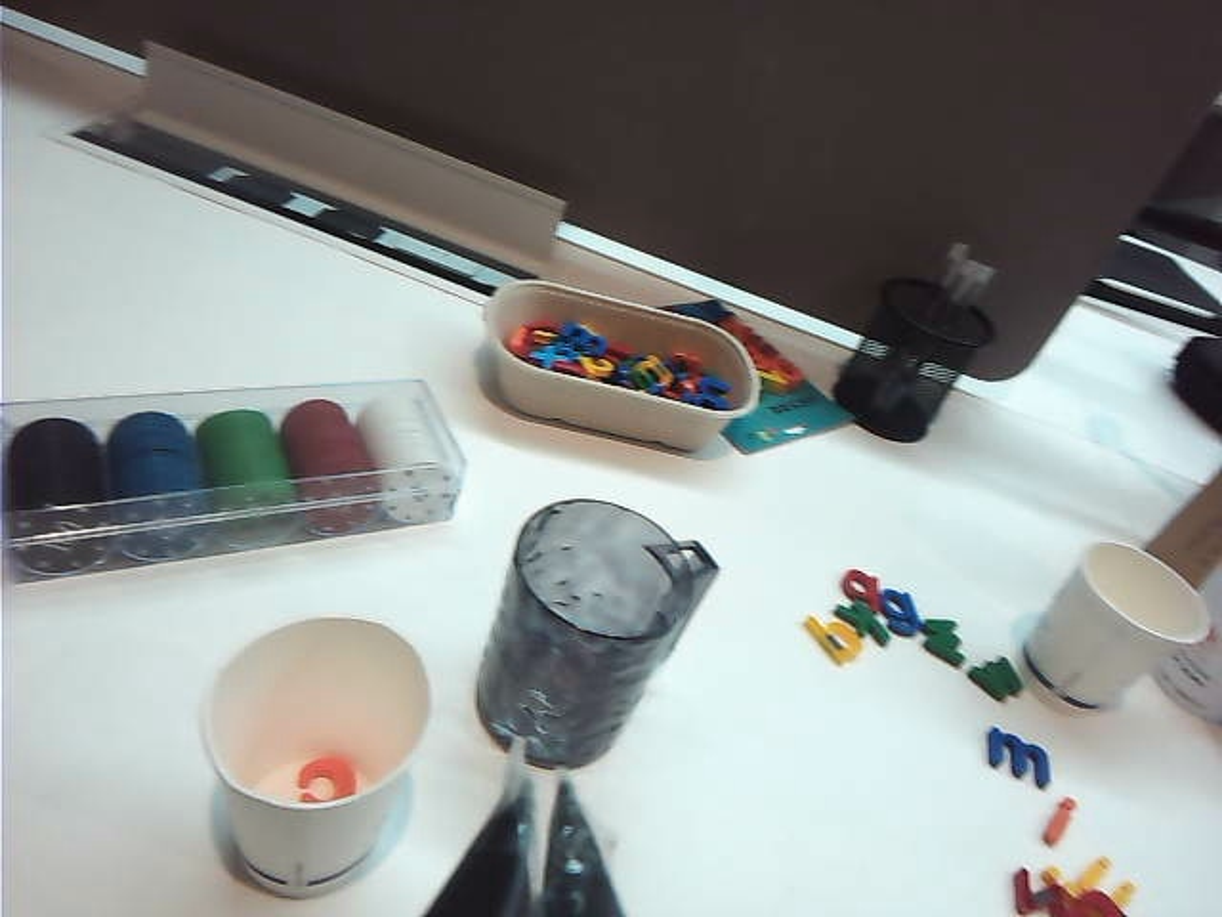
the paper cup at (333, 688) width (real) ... 7 cm
